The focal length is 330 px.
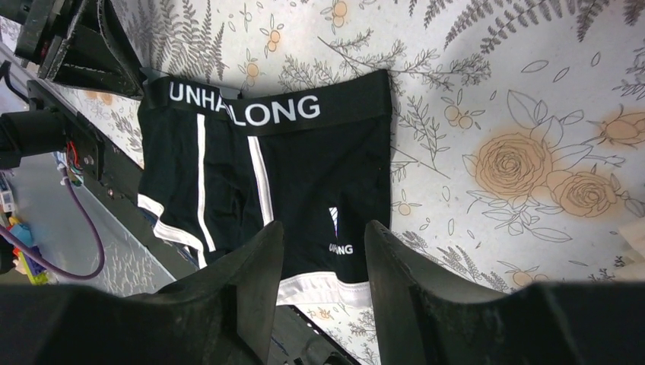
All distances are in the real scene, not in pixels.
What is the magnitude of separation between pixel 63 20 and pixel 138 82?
3.16 inches

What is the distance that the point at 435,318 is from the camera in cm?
5.1

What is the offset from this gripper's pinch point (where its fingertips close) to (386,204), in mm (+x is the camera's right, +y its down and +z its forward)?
(47, -4, 100)

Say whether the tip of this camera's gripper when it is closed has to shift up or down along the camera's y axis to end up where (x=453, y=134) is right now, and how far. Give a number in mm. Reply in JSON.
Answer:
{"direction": "up", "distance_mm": 52}

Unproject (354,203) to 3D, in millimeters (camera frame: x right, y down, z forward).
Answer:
(23, 13, 259)

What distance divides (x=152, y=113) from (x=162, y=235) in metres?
0.152

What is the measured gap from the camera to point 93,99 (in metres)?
0.439

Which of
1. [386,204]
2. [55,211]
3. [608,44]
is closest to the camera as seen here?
[608,44]

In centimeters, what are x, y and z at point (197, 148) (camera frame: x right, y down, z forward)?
(-13.3, -3.9, 34.0)

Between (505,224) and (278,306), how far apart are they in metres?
0.249

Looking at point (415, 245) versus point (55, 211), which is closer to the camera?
point (415, 245)

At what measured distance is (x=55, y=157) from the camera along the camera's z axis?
1.839ft

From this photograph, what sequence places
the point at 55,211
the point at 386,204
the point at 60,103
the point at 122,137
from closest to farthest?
the point at 386,204 → the point at 122,137 → the point at 60,103 → the point at 55,211

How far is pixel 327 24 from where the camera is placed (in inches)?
9.26

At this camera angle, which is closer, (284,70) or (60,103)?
(284,70)

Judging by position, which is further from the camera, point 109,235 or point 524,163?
point 109,235

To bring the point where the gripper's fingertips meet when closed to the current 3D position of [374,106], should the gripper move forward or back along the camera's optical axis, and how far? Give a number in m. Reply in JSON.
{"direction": "forward", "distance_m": 0.075}

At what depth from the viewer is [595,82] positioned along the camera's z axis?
0.552 ft

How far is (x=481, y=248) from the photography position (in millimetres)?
224

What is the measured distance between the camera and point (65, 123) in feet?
1.570

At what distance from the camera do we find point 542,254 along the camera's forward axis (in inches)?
8.08

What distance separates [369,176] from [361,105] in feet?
0.171

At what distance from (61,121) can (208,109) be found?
0.324 m

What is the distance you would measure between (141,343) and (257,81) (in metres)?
0.268

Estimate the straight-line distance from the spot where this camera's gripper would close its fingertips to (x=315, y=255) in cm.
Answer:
16.2

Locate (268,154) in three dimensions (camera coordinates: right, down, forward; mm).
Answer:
(-46, -26, 269)

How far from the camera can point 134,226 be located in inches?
18.71
